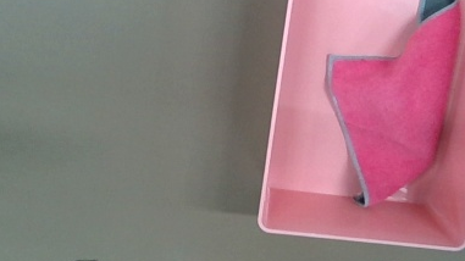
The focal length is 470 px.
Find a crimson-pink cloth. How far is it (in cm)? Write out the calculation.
Position in the image: (388, 100)
Edge pixels: (329, 88), (446, 105)
Size in pixels = √((446 - 329)² + (105 - 88)²) = 118 px
Actual size ≈ 14.9 cm
Depth = focal length · actual size / size in pixels = 470 · 14.9 / 118 = 59.3 cm
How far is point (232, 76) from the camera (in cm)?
57.8
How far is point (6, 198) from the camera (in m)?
0.596
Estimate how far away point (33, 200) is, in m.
0.599
